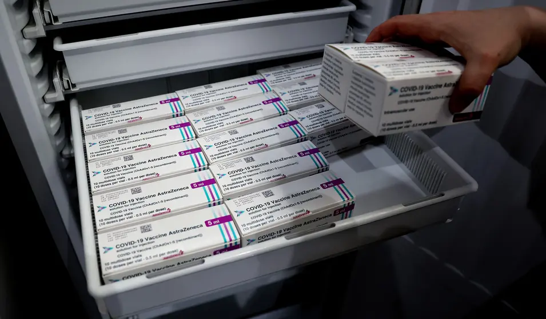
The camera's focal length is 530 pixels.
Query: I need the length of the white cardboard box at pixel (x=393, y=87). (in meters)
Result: 0.140 meters
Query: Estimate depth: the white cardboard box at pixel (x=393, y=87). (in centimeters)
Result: 42.5 centimeters
